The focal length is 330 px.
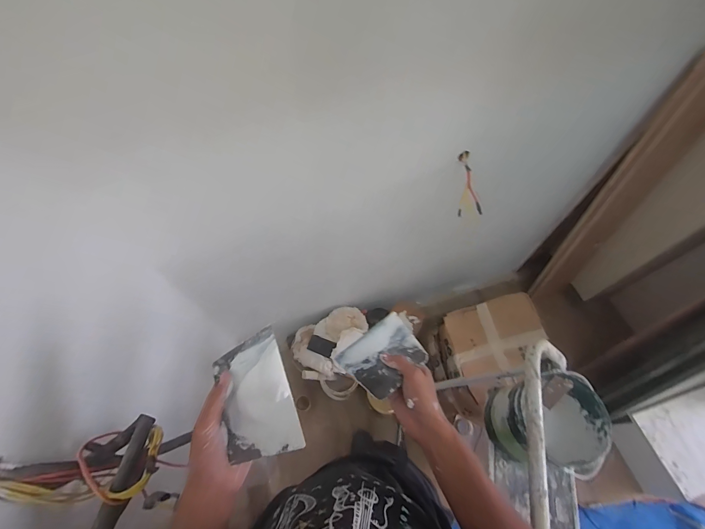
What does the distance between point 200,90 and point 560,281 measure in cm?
157.9

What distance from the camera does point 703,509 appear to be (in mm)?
1384

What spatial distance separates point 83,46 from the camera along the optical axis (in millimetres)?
353

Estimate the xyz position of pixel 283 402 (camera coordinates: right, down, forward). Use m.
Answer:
(-0.078, 0.155, 0.370)

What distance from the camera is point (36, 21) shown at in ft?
0.981

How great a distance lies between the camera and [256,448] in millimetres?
366

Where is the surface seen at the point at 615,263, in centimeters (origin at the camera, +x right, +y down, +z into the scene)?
(117.9, -0.5, 146.3)

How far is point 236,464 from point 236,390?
80mm

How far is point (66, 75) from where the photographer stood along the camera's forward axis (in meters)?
0.349

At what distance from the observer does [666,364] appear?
111.6 centimetres

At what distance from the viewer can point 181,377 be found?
30.95 inches

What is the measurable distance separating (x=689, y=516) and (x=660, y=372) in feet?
2.638

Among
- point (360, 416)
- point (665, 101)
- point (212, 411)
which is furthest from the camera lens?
point (360, 416)

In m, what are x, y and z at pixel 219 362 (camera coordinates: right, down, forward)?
(-0.167, 0.124, 0.414)

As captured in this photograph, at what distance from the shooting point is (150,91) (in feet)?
1.494

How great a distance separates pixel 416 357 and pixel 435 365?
0.972 metres

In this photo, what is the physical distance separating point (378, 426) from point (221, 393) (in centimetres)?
128.8

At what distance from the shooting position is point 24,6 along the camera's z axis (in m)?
0.284

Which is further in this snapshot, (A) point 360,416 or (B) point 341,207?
(A) point 360,416

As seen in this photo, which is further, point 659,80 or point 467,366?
point 467,366

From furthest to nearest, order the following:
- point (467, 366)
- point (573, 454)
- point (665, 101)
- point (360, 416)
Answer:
point (360, 416) > point (467, 366) > point (665, 101) > point (573, 454)

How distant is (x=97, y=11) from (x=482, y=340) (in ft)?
4.401

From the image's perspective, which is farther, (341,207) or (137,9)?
(341,207)
